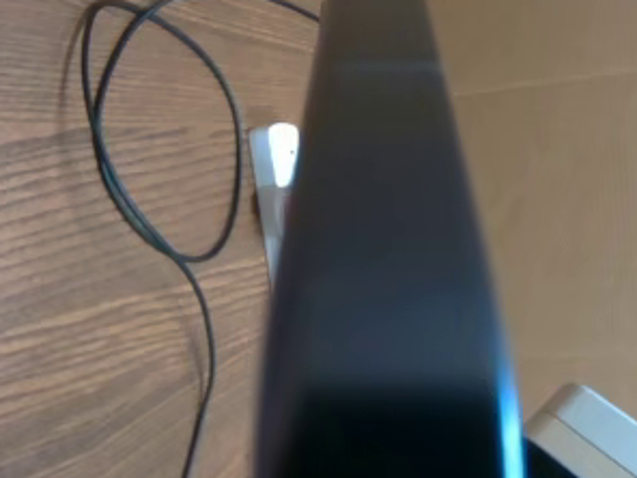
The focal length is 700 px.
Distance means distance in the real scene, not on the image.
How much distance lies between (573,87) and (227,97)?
511 millimetres

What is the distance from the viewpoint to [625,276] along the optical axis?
0.909 m

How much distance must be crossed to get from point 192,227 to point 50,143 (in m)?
0.147

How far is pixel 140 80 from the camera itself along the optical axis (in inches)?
21.43

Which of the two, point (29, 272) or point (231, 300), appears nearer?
point (29, 272)

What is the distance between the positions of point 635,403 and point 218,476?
2.046ft

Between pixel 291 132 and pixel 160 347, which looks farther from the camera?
pixel 291 132

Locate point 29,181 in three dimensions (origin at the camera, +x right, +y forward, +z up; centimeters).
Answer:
(-17.5, 44.8, 3.5)

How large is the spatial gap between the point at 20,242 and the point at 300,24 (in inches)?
17.23

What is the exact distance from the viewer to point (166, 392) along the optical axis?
0.541m

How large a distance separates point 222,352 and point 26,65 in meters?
0.273

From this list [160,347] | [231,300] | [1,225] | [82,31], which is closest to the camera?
[1,225]

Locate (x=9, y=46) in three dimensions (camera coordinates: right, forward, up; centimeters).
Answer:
(-18.5, 44.4, 11.6)

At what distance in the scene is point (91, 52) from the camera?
19.80 inches

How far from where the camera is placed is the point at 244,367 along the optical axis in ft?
2.068

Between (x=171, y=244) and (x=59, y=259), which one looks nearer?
(x=59, y=259)

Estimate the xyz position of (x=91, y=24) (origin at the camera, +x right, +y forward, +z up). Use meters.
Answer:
(-0.155, 0.504, 0.148)

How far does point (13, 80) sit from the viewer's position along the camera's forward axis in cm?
44.5

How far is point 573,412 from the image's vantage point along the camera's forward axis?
17.0 centimetres

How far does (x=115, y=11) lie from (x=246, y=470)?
0.389 m

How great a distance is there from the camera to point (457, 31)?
0.975m

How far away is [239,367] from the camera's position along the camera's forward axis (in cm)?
62.7

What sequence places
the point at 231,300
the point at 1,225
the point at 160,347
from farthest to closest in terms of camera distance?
the point at 231,300, the point at 160,347, the point at 1,225
